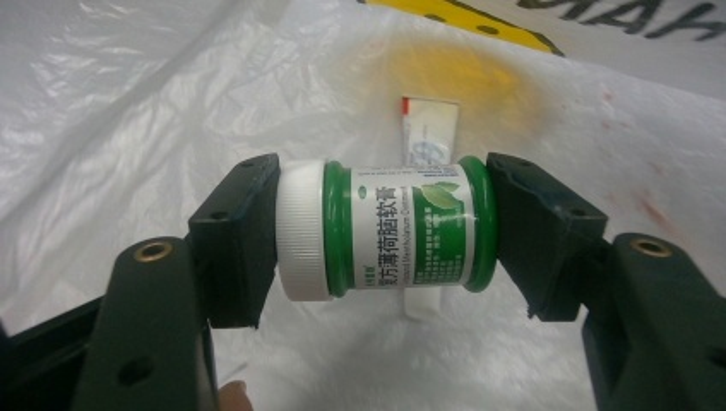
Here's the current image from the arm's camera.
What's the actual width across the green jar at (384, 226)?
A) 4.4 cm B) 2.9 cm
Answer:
B
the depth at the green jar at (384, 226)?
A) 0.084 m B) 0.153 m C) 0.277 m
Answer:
A
